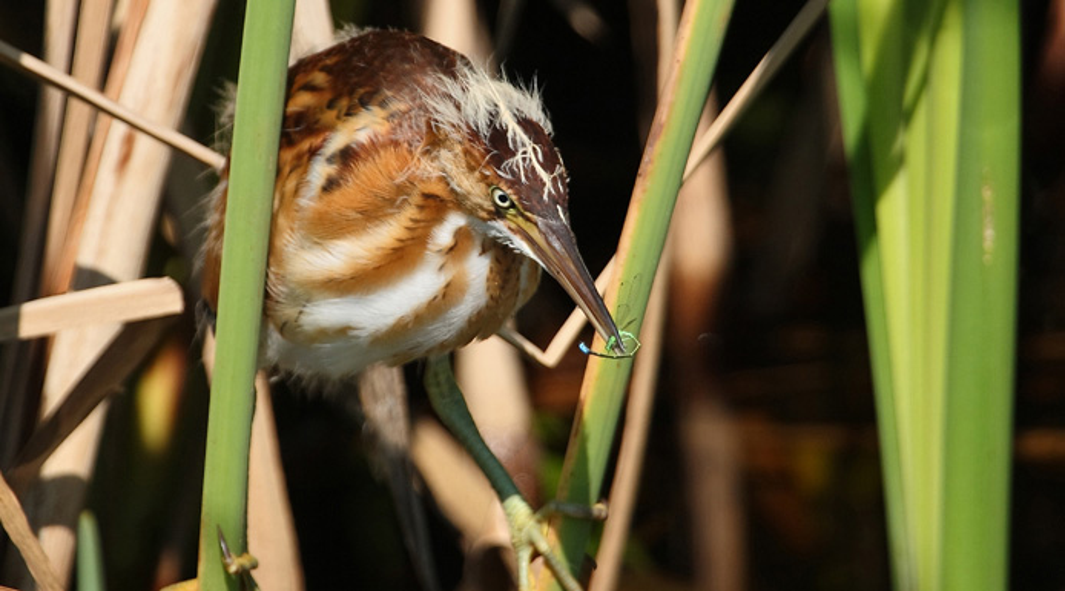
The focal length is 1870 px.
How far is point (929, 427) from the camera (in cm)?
42.1
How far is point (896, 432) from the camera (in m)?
0.428
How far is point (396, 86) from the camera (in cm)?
47.7
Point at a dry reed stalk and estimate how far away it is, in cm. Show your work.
Position in the image: (88, 395)
Edges: (11, 482), (157, 318)
Apparent size = √((157 - 11)² + (482 - 318)²) = 220 px
True size ≈ 5.6 cm
Distance from the camera = focal length × true size / apparent size = 1870 × 5.6 / 220 = 47.6 cm
